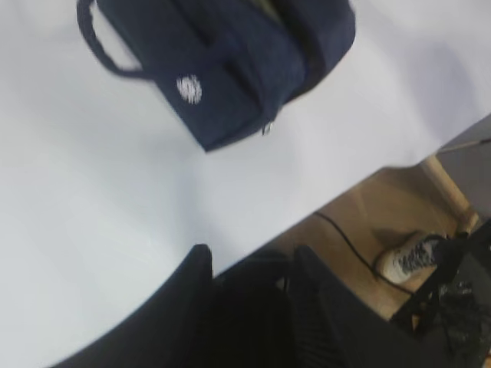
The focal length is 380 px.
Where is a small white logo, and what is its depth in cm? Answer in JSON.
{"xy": [188, 84], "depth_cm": 37.5}
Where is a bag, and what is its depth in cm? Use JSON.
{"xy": [227, 60], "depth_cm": 32.6}
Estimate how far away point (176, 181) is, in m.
0.426
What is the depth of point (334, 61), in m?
0.341
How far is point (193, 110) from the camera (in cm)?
39.9
